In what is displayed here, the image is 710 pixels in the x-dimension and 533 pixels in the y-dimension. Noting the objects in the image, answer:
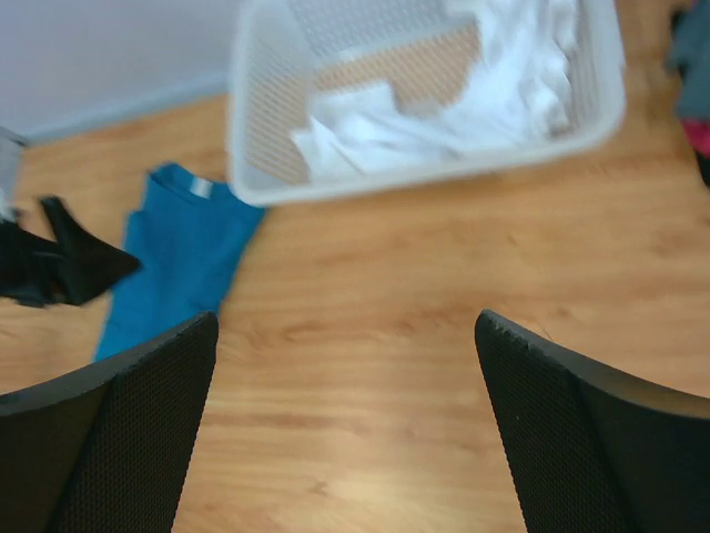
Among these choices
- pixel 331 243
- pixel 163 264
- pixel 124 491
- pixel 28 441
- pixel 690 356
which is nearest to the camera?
pixel 28 441

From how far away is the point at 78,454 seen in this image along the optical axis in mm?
74

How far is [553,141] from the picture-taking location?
12.67 inches

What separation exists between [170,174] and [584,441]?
2.030 feet

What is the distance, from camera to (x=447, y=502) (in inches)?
15.20

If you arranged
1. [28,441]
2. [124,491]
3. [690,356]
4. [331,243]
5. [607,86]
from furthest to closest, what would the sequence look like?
1. [331,243]
2. [690,356]
3. [607,86]
4. [124,491]
5. [28,441]

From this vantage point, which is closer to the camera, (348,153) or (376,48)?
(348,153)

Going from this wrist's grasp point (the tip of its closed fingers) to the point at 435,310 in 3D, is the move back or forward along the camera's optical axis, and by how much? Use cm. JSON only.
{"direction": "forward", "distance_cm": 28.1}

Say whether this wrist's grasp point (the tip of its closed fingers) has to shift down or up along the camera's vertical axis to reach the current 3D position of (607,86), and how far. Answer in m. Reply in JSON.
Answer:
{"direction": "up", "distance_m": 0.153}

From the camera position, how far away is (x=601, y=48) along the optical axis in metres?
0.323

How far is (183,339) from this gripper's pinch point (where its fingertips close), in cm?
5.4

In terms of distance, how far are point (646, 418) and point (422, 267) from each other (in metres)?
0.383

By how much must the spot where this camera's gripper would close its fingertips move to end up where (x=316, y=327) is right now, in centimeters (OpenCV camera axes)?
(-3.5, 4.8, 32.4)

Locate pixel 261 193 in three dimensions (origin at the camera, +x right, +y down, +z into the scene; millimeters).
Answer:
(-85, -67, 411)

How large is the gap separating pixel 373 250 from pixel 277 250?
120mm

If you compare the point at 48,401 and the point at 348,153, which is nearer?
the point at 48,401

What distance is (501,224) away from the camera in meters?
0.426

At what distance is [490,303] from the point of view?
1.352ft

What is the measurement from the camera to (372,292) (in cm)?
45.9

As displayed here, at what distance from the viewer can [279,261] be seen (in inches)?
20.06

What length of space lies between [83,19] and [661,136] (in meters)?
0.652

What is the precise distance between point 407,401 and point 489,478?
0.318ft

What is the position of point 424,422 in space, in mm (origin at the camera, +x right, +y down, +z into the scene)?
(71, 151, 409)

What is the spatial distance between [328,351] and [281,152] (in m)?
0.226

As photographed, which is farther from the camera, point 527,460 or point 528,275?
point 528,275

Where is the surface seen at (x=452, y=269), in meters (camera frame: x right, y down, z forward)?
(0.103, 0.005, 0.433)

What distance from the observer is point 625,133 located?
0.402 meters
